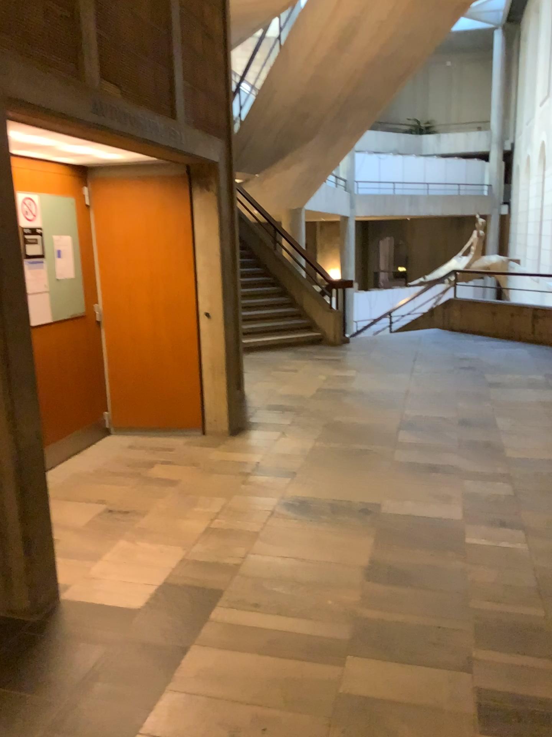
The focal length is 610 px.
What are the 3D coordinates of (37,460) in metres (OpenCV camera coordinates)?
(-0.98, 0.41, 2.52)

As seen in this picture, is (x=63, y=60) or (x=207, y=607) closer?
(x=207, y=607)

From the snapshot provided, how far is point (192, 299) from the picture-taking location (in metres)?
4.71

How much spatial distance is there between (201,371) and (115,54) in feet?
7.42

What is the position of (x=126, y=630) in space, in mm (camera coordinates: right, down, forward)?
(-594, 1081, 2447)

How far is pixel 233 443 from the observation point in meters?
4.63

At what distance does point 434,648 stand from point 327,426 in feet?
8.79

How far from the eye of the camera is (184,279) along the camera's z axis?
4.70 meters

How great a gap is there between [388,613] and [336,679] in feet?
1.47

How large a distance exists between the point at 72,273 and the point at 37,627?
2700 mm

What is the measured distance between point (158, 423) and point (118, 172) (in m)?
1.95

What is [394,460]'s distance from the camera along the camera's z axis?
164 inches

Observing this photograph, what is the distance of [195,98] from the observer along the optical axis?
4805 mm

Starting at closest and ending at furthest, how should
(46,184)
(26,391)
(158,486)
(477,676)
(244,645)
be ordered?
(477,676), (244,645), (26,391), (158,486), (46,184)

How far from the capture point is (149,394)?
193 inches

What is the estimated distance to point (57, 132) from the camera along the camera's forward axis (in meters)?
3.05

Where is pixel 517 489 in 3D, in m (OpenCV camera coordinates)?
(1.46, 0.77, 3.66)

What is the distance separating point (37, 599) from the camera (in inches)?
101

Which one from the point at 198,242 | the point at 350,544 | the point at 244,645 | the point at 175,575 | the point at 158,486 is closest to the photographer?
the point at 244,645

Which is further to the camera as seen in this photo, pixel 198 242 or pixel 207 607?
pixel 198 242

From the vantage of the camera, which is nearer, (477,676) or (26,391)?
(477,676)

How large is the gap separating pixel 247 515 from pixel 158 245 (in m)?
2.24

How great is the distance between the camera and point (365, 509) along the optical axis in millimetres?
3467
